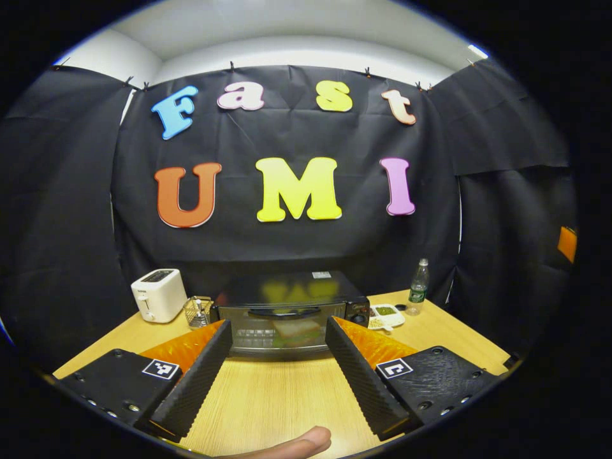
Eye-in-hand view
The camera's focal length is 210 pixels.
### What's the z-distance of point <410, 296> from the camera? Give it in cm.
57.8 cm

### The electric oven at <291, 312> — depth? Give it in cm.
35.9 cm

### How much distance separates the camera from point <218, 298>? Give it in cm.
38.5 cm

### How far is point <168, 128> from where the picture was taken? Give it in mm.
714 mm

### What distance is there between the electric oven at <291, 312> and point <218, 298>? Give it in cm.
16.1 cm

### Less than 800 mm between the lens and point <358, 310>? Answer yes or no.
Yes

